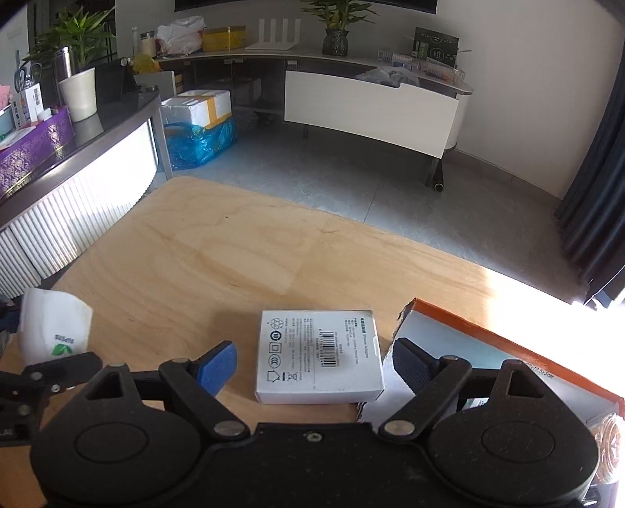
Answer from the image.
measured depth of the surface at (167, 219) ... 0.28 meters
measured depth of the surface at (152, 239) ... 0.26 meters
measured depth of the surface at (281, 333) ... 0.17 meters
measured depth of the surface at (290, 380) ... 0.16 meters
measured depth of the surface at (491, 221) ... 0.98 meters
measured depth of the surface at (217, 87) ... 1.06 meters
